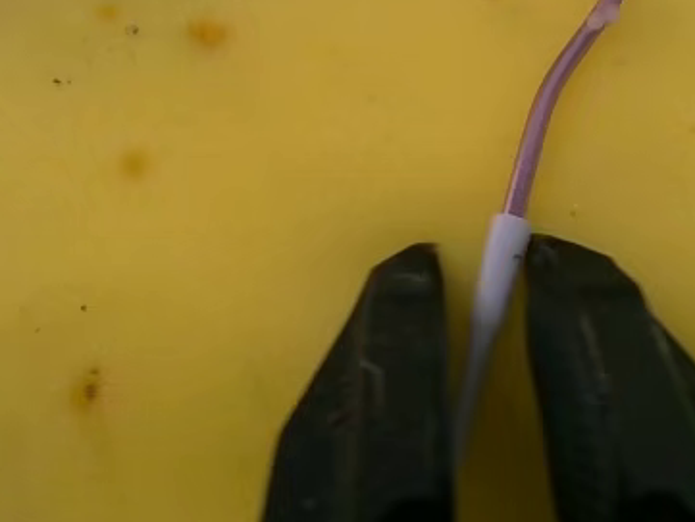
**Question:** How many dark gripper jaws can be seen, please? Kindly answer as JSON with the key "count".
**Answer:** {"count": 2}

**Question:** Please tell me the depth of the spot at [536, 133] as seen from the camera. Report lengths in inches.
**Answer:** about 4.1 inches

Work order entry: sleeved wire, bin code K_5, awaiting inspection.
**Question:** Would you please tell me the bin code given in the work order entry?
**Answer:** The bin code is K_5.

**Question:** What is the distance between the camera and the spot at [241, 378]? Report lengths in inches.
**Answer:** about 4.1 inches

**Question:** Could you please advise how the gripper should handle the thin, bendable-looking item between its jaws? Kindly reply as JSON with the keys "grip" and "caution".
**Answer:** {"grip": "Close both jaws gently and evenly around the item", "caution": "Avoid squeezing hard or pulling sharply, as it could bend or get damaged"}

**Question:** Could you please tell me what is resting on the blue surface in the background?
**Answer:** The surface is actually yellow.

